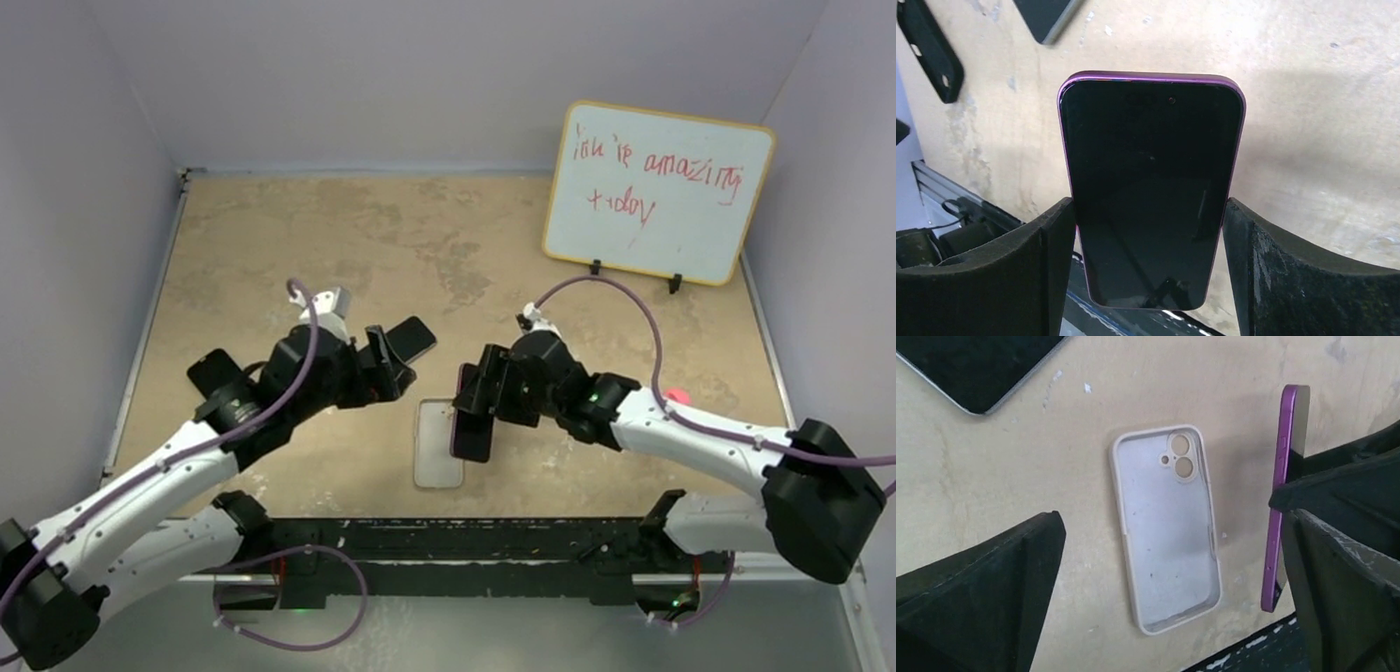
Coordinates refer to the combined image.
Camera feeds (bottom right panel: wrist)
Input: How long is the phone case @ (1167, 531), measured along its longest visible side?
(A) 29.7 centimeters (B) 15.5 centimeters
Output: (B) 15.5 centimeters
